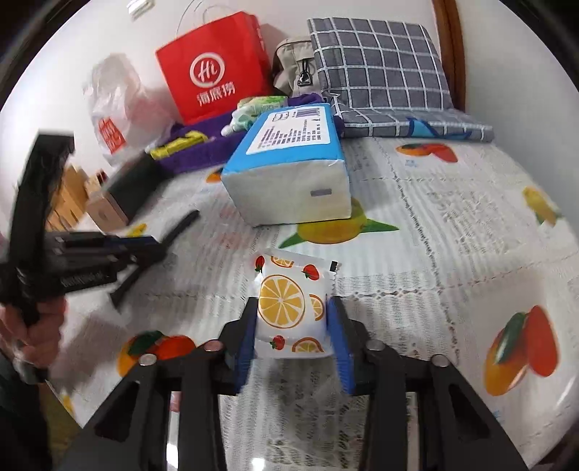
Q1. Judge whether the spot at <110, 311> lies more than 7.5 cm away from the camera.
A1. Yes.

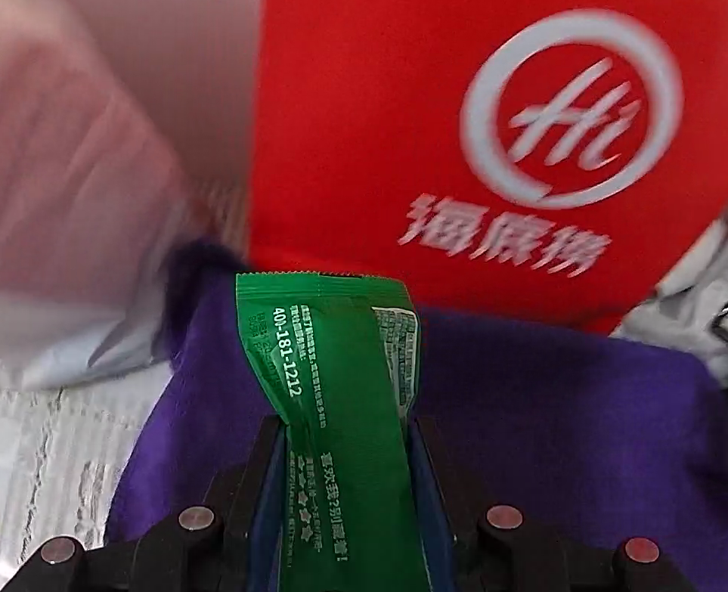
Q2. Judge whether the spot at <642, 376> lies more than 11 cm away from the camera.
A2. Yes.

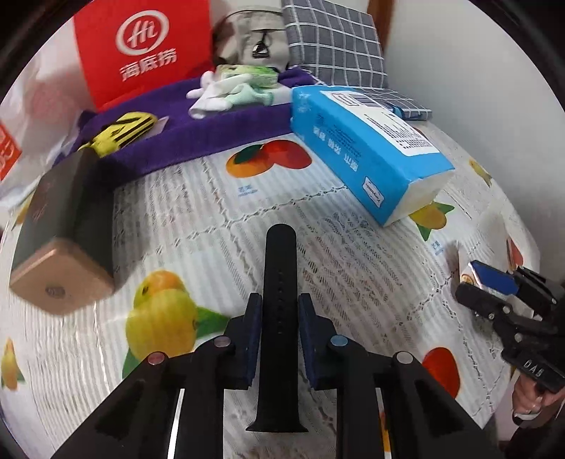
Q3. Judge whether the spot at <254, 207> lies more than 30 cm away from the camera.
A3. No.

